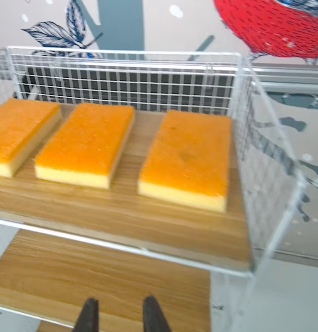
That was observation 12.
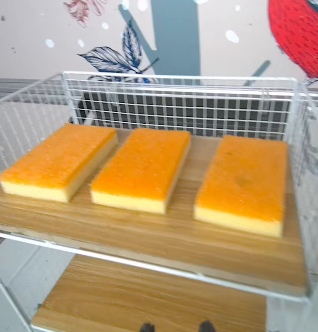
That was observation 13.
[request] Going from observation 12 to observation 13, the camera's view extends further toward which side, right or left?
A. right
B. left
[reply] B
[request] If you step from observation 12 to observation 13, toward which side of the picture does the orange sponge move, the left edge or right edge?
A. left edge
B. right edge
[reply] B
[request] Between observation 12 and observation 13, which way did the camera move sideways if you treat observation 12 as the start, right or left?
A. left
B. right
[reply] A
